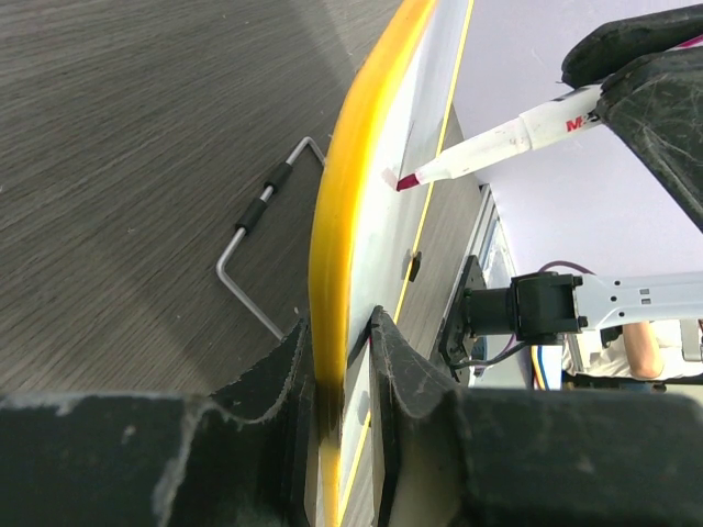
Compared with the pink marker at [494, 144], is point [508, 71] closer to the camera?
no
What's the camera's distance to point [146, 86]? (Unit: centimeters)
I'd estimate 22.4 cm.
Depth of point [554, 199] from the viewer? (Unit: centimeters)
76.0 cm or so.
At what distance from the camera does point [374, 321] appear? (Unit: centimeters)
Looks like 13.4 cm.
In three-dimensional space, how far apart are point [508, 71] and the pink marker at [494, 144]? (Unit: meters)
My estimate is 0.652 m.
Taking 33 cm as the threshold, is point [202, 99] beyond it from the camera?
no
